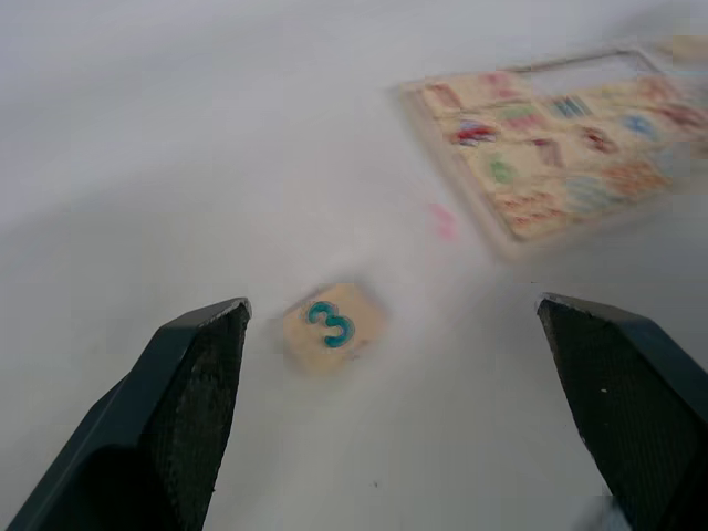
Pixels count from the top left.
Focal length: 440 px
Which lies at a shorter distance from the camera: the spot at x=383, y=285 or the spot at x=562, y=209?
The spot at x=383, y=285.
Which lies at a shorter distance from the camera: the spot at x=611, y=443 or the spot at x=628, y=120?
The spot at x=611, y=443.
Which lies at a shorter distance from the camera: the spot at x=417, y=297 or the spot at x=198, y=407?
The spot at x=198, y=407.
